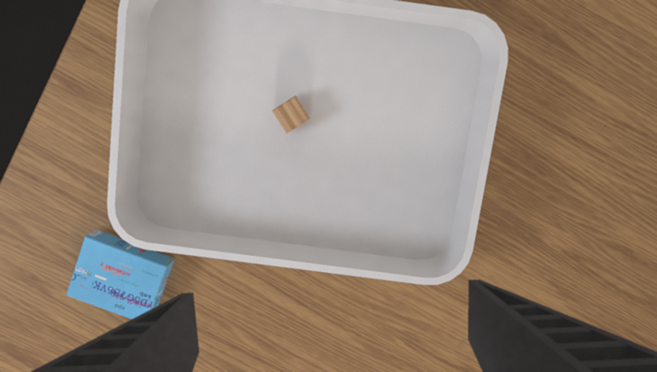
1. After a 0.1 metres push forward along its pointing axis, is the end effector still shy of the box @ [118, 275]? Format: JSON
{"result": true}
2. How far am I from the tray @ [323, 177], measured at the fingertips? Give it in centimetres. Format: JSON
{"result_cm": 30.2}
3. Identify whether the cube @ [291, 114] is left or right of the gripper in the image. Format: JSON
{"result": "left"}
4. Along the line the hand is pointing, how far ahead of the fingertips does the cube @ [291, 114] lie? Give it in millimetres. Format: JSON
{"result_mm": 282}
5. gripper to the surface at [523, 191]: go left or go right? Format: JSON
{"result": "right"}
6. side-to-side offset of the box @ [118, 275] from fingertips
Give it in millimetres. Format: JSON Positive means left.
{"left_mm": 166}
